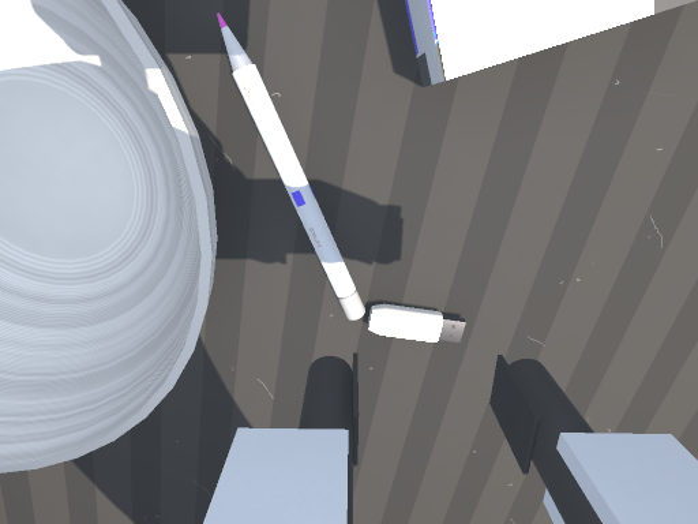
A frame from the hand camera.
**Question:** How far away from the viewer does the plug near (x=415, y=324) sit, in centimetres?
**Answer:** Roughly 18.8cm.

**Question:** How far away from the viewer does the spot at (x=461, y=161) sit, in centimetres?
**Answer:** Roughly 17.1cm.

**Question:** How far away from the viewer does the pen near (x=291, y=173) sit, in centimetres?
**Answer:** Roughly 16.3cm.

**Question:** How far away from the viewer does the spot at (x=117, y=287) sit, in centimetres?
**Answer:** Roughly 17.9cm.

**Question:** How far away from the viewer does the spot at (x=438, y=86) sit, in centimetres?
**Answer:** Roughly 16.0cm.

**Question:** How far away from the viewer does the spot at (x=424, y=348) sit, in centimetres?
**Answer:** Roughly 20.5cm.

